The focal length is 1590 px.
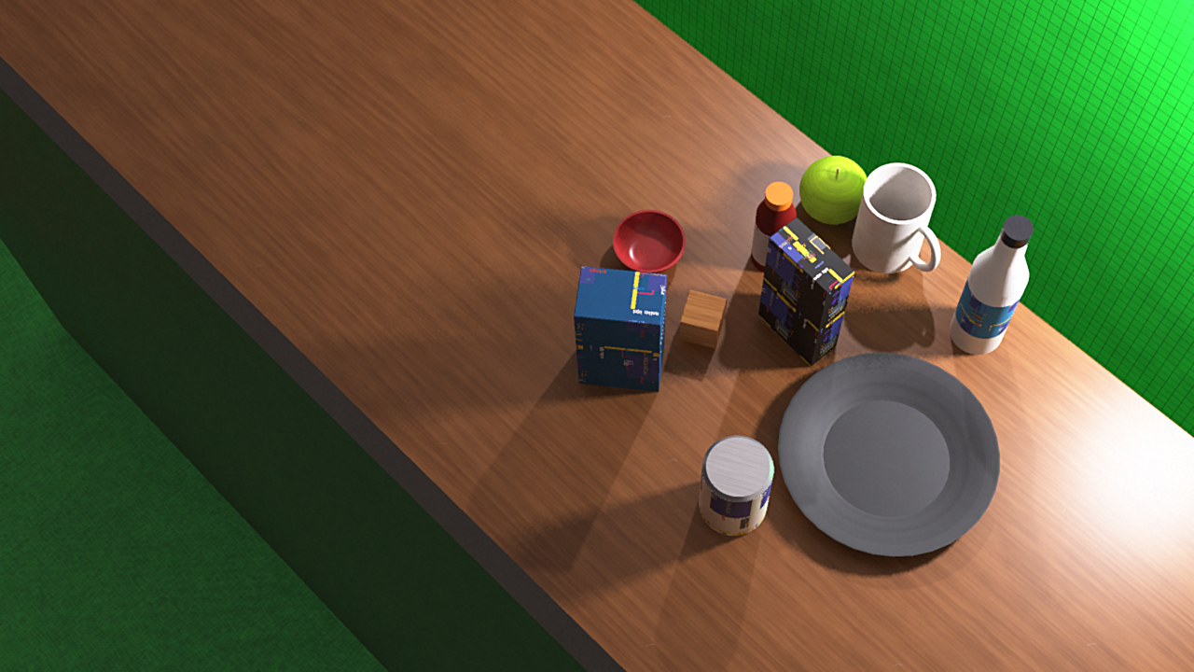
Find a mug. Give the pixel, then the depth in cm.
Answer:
[895, 203], 186.7 cm

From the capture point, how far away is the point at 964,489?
5.671 ft

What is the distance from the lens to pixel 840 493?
1737 millimetres

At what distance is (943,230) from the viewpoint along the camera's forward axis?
2483 mm

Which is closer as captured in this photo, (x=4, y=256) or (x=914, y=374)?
(x=914, y=374)

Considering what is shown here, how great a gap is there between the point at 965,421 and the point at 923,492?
0.096 meters

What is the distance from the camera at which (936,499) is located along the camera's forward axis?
173.1 centimetres

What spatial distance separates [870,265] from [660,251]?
24.6 centimetres

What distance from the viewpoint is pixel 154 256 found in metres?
1.386

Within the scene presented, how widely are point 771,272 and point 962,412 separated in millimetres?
266

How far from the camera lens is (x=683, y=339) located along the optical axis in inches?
71.97

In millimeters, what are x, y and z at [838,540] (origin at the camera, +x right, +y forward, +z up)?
(257, 1693, -218)

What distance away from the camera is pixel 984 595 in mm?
1685

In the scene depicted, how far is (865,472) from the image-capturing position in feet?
5.734

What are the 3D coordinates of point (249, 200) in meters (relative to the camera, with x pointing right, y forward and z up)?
(-0.422, 1.932, 0.165)

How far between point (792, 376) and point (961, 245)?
2.536 ft

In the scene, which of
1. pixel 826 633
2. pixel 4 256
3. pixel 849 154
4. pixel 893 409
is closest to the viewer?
pixel 826 633

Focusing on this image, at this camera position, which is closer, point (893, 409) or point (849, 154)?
point (893, 409)

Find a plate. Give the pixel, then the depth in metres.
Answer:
(889,454), 1.757 metres
